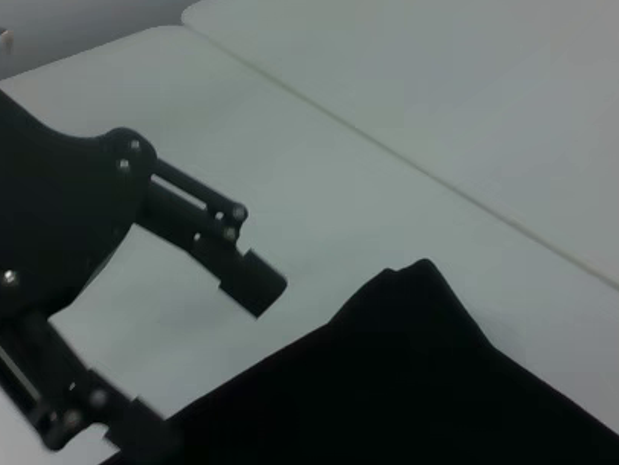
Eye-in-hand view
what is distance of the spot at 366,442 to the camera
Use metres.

0.392

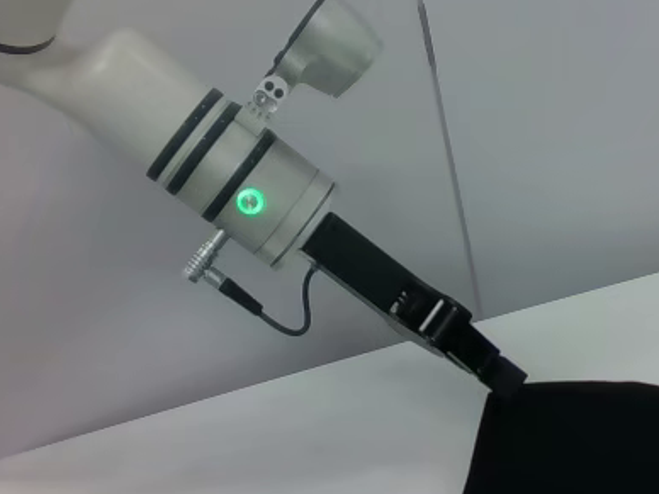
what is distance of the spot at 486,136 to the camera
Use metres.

0.768

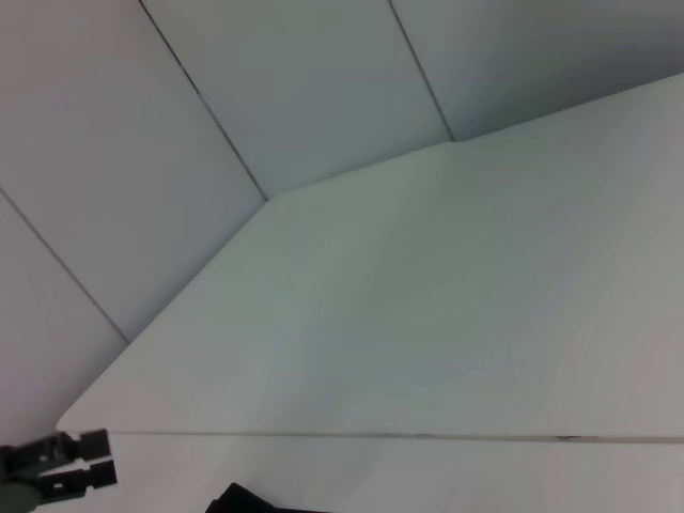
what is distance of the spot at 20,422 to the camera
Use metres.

0.887

